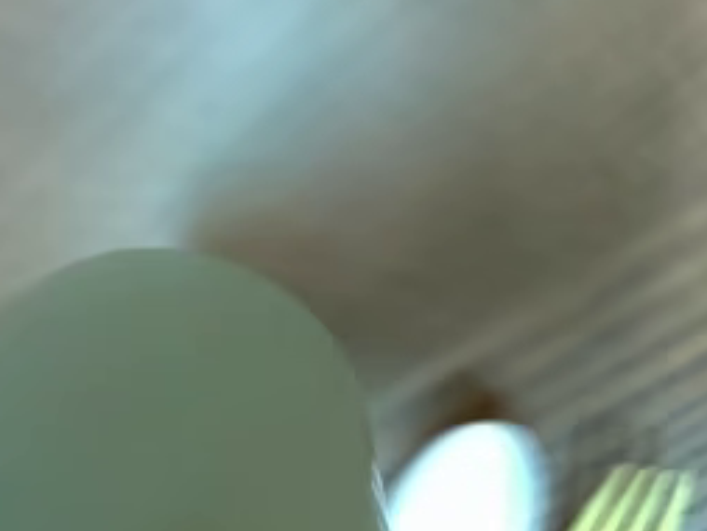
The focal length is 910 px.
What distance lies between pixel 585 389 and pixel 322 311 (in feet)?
0.21

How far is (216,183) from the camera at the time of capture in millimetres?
208

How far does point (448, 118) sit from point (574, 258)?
43 mm

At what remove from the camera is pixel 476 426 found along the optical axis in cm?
21.4

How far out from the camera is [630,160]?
0.20m

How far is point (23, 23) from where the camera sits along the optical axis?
0.20 m

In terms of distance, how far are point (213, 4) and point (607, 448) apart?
0.449ft

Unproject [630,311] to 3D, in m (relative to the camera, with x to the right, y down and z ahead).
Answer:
(0.065, 0.011, 0.208)

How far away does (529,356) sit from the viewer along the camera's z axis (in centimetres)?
21.1

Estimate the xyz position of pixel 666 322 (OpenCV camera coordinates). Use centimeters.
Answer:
(7.3, 1.3, 20.8)

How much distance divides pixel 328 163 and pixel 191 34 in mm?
41

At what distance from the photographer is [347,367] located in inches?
8.37

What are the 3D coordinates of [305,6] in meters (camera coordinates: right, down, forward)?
(-0.010, -0.056, 0.201)

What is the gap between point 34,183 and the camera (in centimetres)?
21.0

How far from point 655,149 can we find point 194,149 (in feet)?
0.34

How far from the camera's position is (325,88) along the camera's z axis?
0.667 feet

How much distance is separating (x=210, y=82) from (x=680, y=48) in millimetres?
104

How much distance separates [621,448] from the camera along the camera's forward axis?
0.702ft
